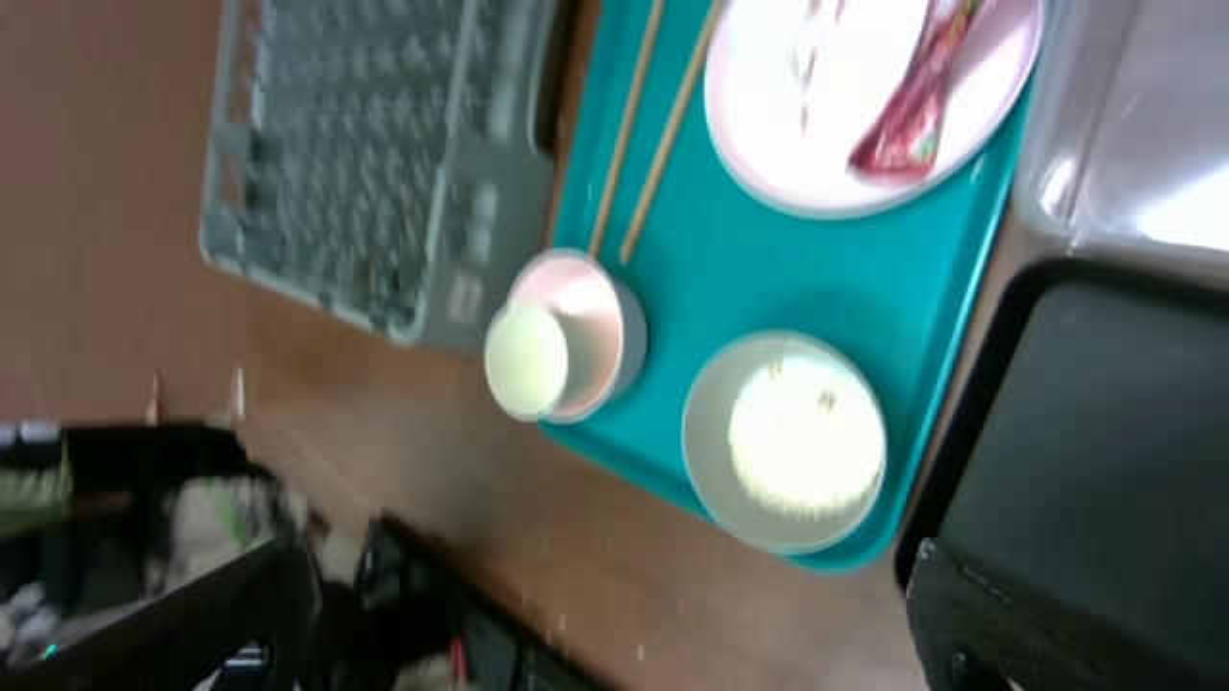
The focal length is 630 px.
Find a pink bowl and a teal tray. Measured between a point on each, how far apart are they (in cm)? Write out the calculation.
Pink bowl: pixel (565, 281), depth ≈ 45.5 cm
Teal tray: pixel (740, 269), depth ≈ 41.4 cm
Gap in the image plane ≈ 11.9 cm
Depth gap = 45.5 - 41.4 = 4.1 cm
Straight-line distance = √(gap in the image plane² + depth gap²) = √(11.9² + 4.1²) = 12.6 cm
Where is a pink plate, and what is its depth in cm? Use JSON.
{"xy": [788, 164], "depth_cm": 38.7}
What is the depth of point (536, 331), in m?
0.410
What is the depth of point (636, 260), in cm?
46.7
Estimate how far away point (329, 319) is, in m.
0.758
